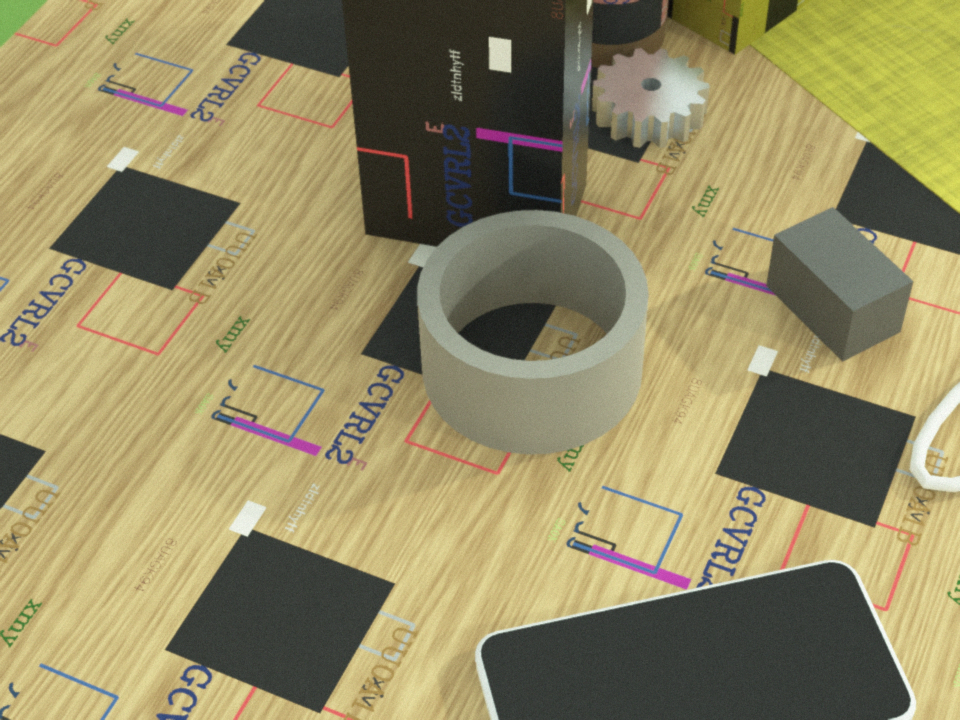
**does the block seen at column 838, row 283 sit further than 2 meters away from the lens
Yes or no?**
No

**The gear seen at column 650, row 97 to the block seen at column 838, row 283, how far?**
0.157 meters

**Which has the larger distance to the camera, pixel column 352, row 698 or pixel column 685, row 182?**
Pixel column 685, row 182

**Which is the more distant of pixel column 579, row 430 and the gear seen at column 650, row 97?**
The gear seen at column 650, row 97

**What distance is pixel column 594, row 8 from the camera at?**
0.828 meters

